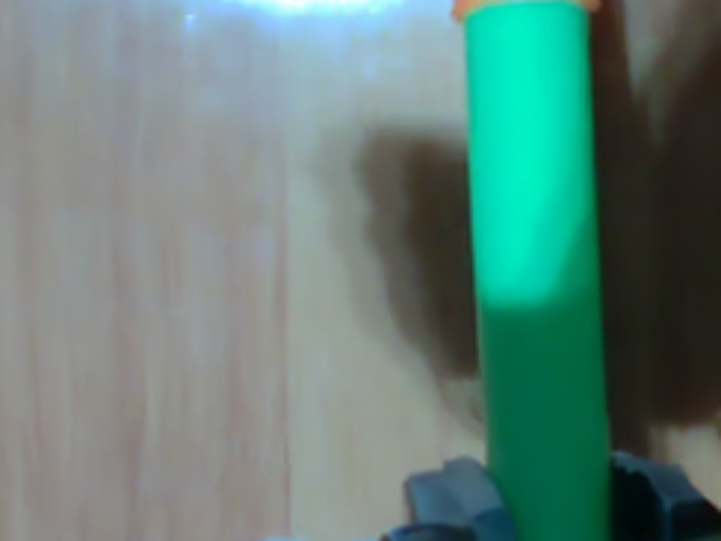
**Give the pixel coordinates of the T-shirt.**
I don't see the T-shirt anywhere in the frame.

